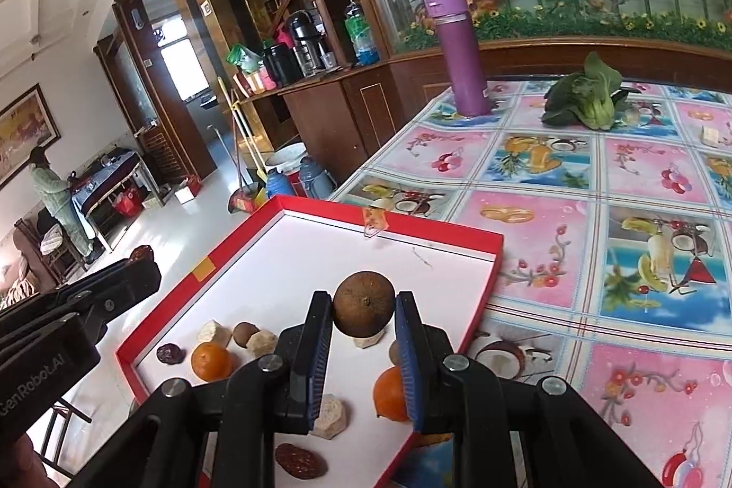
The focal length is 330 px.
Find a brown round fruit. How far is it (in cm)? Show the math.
Pixel: (365, 298)
Edge pixels: (364, 271), (364, 337)
Apparent size = 337 − 271 = 66 px
Physical size ≈ 2.5 cm
Depth = focal length × physical size ÷ apparent size = 330 × 2.5 ÷ 66 = 12.5 cm
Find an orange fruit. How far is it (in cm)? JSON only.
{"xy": [388, 396], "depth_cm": 15.4}
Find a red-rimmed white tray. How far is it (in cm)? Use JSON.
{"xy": [294, 248], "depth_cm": 32.9}
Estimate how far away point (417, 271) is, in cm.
26.2
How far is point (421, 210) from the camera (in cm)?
33.9
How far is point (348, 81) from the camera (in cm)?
141.8
